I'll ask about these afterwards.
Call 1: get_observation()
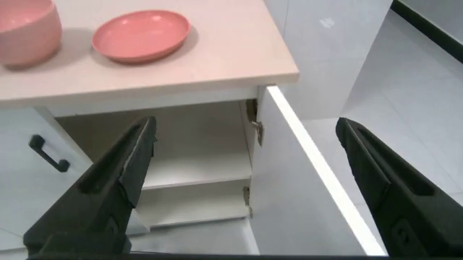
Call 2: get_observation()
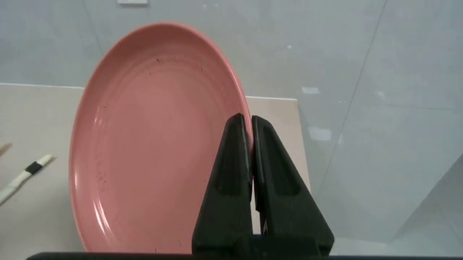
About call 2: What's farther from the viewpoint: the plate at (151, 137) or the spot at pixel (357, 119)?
The spot at pixel (357, 119).

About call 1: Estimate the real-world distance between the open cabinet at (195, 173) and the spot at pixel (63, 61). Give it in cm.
40.1 cm.

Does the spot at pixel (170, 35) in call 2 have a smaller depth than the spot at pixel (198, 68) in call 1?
Yes.

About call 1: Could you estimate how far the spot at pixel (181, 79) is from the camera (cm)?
34.7 cm.

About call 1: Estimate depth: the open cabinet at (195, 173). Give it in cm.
66.1 cm.

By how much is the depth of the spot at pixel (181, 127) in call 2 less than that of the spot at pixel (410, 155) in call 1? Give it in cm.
97.0 cm.

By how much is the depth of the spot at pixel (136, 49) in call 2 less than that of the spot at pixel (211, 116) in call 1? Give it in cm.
60.3 cm.

